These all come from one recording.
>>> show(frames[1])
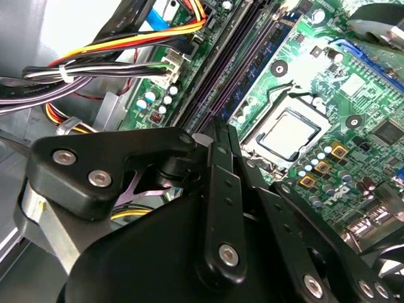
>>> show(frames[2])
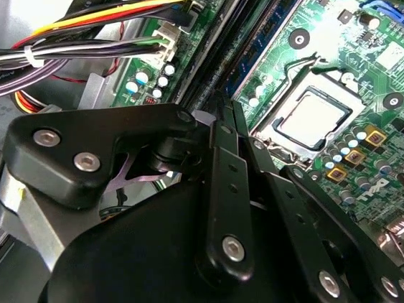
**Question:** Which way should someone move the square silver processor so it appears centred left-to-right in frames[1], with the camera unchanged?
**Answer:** Left

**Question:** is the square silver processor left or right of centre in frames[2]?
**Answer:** Right

